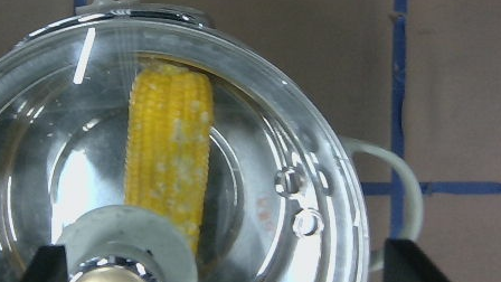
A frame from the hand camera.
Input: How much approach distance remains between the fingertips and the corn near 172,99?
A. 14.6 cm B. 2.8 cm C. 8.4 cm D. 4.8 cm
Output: A. 14.6 cm
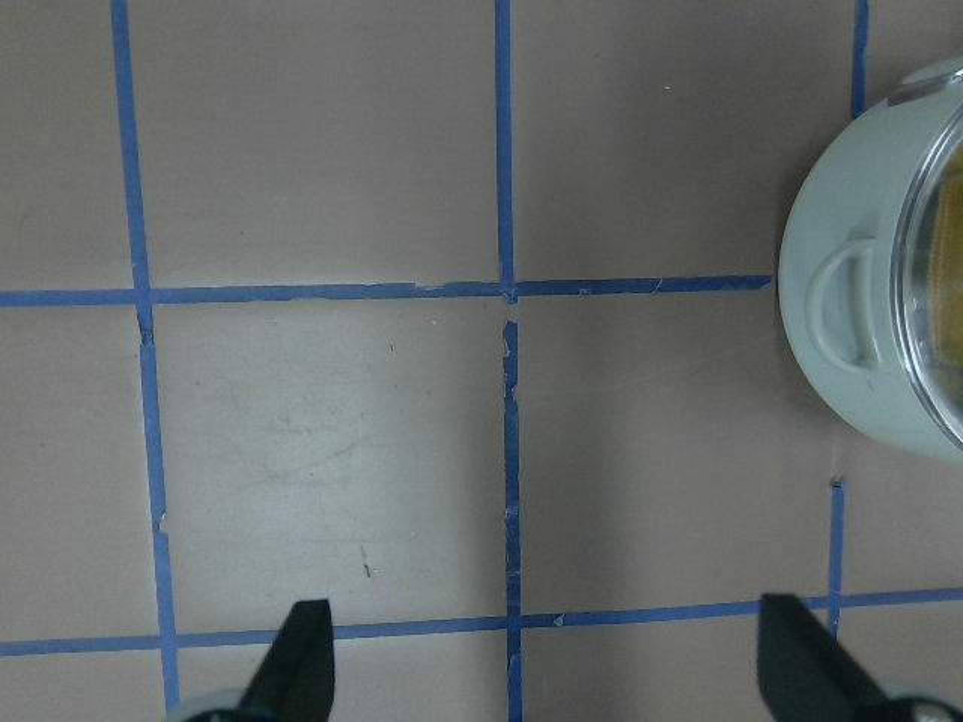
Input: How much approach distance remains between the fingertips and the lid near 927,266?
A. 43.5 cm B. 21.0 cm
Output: B. 21.0 cm
